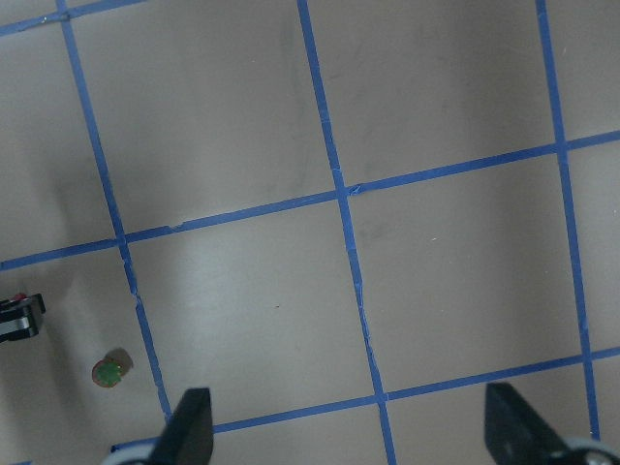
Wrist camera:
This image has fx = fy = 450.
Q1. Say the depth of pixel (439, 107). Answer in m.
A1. Approx. 0.466 metres

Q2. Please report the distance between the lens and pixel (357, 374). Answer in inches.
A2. Approx. 20.0 inches

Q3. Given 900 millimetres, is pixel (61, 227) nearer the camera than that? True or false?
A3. True

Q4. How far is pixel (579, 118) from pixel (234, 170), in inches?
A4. Approx. 14.3 inches

